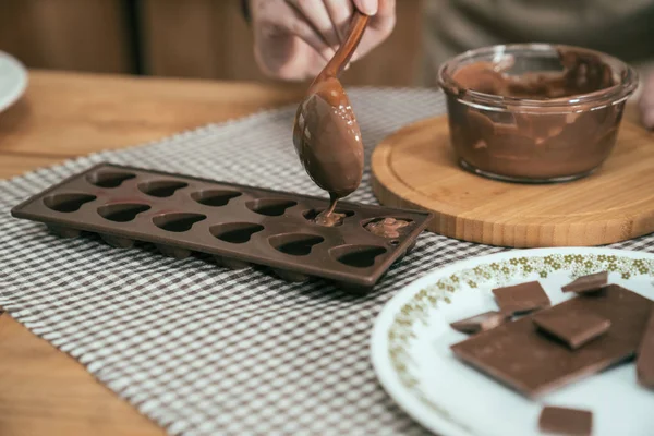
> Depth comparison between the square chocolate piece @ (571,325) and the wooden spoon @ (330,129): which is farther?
Of the square chocolate piece @ (571,325) and the wooden spoon @ (330,129), the more distant from the viewpoint is the wooden spoon.
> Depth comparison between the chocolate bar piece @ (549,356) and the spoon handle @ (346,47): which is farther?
Of the chocolate bar piece @ (549,356) and the spoon handle @ (346,47), the more distant from the viewpoint is the spoon handle.
